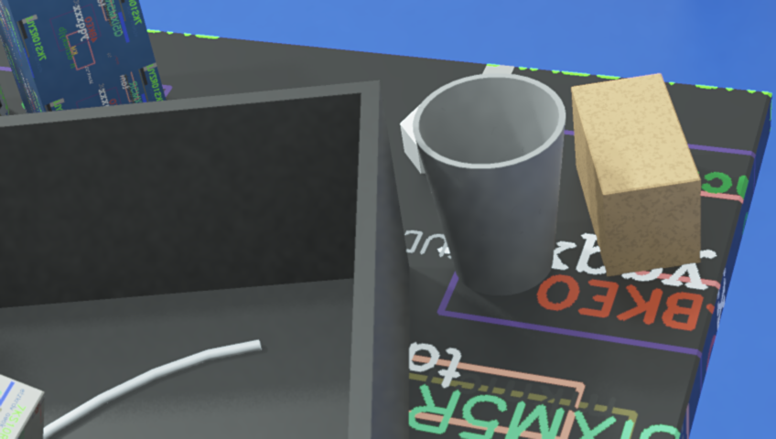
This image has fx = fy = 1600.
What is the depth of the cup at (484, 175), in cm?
79.6
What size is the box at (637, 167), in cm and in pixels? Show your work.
True span ≈ 10.3 cm
Edge pixels: (624, 78), (653, 269)
Span in the image = √((653 − 624)² + (269 − 78)²) = 193 px
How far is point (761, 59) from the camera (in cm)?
228.9
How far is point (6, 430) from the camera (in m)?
0.67
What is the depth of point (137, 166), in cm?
77.5
